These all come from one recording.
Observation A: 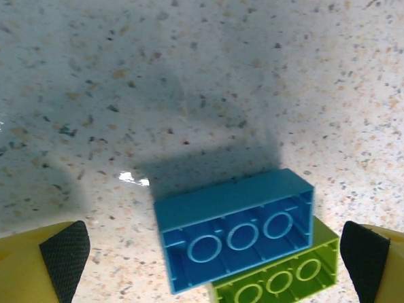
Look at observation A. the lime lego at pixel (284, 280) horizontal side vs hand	right
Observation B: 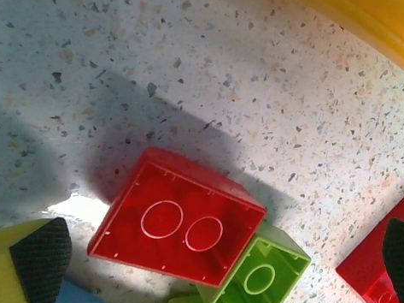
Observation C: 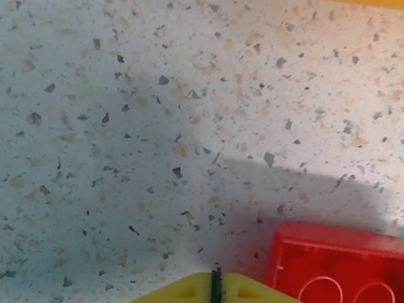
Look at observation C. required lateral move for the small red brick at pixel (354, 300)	right
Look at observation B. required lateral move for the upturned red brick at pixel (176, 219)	left
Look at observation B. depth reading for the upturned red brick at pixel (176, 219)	4 inches
